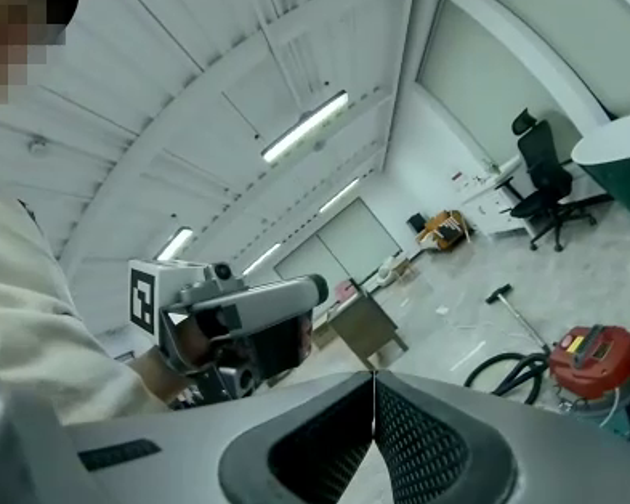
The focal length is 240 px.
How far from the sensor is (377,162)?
5.001 meters

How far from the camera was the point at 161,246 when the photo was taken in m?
3.268

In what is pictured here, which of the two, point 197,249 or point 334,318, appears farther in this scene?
point 197,249

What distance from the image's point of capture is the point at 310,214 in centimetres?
516.3

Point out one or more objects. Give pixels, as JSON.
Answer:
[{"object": "vacuum cleaner", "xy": [597, 361]}]

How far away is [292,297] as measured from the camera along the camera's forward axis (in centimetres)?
18.1

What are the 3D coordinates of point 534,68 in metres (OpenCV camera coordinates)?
(1.677, -1.547, 1.177)

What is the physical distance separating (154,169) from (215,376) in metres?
2.591

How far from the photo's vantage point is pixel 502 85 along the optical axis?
5.635 ft

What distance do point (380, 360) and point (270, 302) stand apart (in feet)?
8.850

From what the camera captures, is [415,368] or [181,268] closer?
[181,268]

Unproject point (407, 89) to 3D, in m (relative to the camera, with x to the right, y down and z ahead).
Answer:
(1.270, -2.443, 3.030)

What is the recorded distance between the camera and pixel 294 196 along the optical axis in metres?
4.893

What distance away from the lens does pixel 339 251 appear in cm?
526.8

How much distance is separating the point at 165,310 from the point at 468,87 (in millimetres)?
3370

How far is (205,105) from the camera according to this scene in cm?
171.4

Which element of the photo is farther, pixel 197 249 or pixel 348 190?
pixel 348 190

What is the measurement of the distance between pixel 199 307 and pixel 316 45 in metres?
2.701
